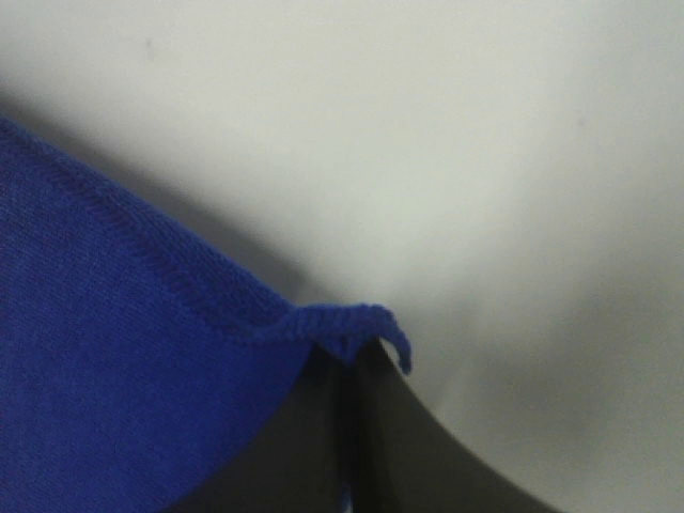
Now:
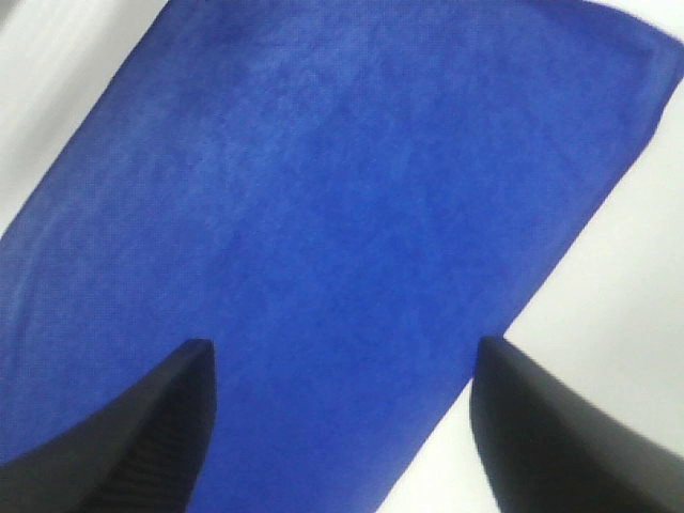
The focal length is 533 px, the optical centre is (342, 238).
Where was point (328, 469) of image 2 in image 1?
out of view
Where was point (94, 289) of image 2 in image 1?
out of view
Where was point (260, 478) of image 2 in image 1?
out of view
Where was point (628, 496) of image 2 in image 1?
on the gripper
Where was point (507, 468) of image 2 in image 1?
on the gripper
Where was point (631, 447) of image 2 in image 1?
on the gripper
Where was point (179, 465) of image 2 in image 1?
on the gripper
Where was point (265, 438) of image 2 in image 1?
out of view
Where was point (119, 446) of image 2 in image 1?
on the gripper
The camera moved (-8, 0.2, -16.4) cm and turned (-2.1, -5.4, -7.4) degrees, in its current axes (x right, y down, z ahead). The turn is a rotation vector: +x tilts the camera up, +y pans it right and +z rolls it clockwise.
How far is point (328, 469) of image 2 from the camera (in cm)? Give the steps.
In image 1: out of view, so can't triangulate
Depth by eye ≈ 34.2 cm
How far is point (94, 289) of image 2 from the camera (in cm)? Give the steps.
In image 1: out of view, so can't triangulate
Depth by eye ≈ 39.0 cm
